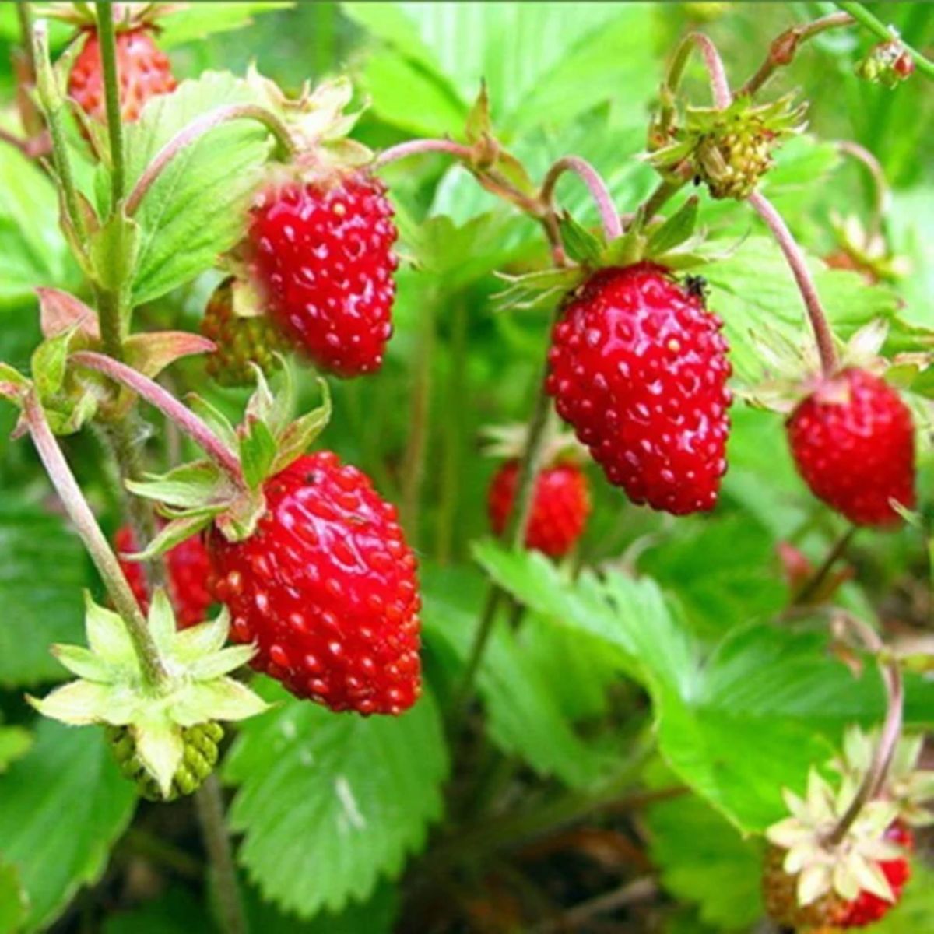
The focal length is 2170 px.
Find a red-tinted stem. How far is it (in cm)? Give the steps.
Position in the image: (799, 279)
Opposite edges: (758, 191), (835, 369)
Size in the image = √((835 - 758)² + (369 - 191)²) = 194 px
Actual size ≈ 1.3 cm
Distance from the camera = focal length · actual size / size in the image = 2170 · 1.3 / 194 = 14.5 cm
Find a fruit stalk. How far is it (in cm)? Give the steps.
Position in the image: (93, 538)
Opposite edges: (26, 396), (160, 679)
Size in the image = √((160 - 26)² + (679 - 396)²) = 313 px
Actual size ≈ 1.9 cm
Distance from the camera = focal length · actual size / size in the image = 2170 · 1.9 / 313 = 13.2 cm
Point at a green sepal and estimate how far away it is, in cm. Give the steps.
Position in the image: (146, 700)
Opposite edges: (29, 699), (265, 702)
Size in the image = √((265 - 29)² + (702 - 699)²) = 236 px
Actual size ≈ 1.4 cm
Distance from the camera = focal length · actual size / size in the image = 2170 · 1.4 / 236 = 12.9 cm
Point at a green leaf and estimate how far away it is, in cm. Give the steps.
Position in the image: (191, 182)
Opposite edges: (158, 296), (221, 74)
Size in the image = √((221 - 158)² + (296 - 74)²) = 231 px
Actual size ≈ 1.6 cm
Distance from the camera = focal length · actual size / size in the image = 2170 · 1.6 / 231 = 15.0 cm
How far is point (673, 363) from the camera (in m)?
0.15
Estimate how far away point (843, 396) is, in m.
0.16
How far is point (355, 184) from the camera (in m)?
0.15
